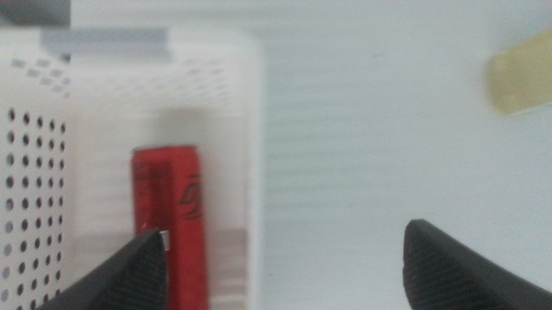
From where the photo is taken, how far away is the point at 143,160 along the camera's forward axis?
11.38 inches

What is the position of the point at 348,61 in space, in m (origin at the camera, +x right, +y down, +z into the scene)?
(0.070, -0.091, 0.379)

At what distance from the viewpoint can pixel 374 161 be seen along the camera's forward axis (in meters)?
0.37

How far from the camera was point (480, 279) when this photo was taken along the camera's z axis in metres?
0.08

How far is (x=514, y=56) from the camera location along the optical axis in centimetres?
34.8

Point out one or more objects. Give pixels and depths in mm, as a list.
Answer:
- red can [168,219]: 282 mm

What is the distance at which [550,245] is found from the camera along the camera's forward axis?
36.1 centimetres

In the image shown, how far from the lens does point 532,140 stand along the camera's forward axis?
14.67 inches

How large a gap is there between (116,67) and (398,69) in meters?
0.26

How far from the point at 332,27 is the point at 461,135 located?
0.527 ft

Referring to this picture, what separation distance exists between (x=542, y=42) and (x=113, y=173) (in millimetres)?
372

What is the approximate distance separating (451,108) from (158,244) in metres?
0.34

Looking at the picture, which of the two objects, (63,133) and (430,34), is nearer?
(63,133)

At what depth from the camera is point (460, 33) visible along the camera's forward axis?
1.259 feet

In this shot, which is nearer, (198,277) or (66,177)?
(198,277)

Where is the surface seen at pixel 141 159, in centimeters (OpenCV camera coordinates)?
(-9.9, 0.4, 29.0)

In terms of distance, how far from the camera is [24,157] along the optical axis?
27.7 centimetres
